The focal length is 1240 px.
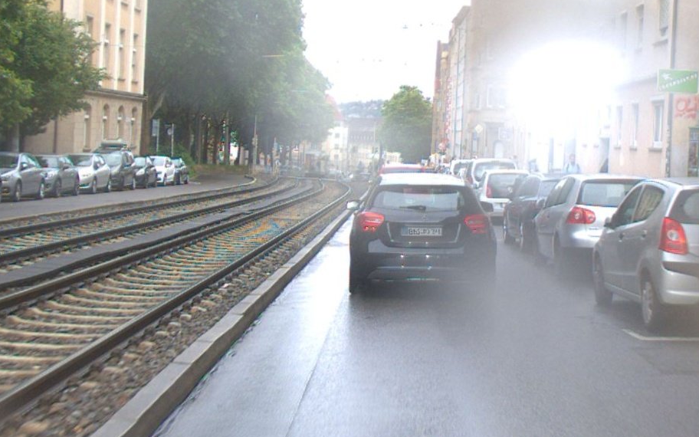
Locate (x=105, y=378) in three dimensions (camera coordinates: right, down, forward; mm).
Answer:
(-1714, 1068, 8905)

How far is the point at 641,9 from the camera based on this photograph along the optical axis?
119 feet

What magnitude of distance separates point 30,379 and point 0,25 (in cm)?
3779

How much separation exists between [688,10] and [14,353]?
23939 millimetres

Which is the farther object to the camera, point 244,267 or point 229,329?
point 244,267

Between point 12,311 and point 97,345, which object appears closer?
point 97,345

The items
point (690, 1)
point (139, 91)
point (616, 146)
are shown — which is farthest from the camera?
point (139, 91)

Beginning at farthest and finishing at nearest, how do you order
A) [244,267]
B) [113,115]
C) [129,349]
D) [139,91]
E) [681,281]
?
[139,91] > [113,115] > [244,267] > [681,281] > [129,349]

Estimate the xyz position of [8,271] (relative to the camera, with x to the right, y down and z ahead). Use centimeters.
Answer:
(-438, 65, 1631)

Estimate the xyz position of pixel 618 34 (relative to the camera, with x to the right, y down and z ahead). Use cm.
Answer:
(870, -565, 3939)

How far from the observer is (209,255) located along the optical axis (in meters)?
21.2

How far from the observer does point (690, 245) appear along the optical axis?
11766 millimetres

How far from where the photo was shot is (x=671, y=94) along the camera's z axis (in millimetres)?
31369

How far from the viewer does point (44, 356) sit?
10238 millimetres

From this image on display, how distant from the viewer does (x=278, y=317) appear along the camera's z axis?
40.3 feet

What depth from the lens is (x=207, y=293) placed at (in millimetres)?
14452

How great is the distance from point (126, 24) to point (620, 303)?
61.6 metres

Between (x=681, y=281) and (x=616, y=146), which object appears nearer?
(x=681, y=281)

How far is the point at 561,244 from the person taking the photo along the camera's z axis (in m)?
17.2

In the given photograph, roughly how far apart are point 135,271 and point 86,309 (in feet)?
13.2

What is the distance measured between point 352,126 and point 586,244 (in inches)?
179

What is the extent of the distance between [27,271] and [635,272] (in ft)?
24.6

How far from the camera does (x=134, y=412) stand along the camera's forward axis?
695cm
